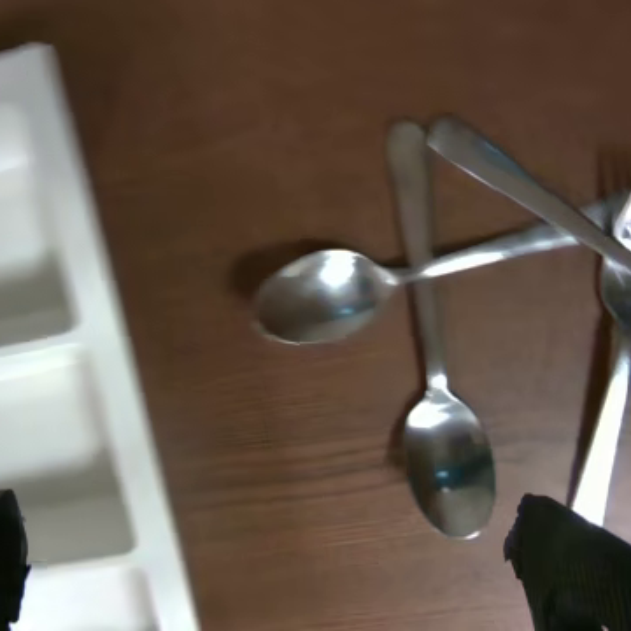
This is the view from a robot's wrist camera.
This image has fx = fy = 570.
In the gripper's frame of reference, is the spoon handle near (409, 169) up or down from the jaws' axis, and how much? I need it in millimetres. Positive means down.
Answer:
-23
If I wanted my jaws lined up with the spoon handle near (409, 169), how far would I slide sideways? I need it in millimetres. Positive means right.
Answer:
65
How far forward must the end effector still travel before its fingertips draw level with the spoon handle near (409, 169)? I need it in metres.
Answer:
0.195
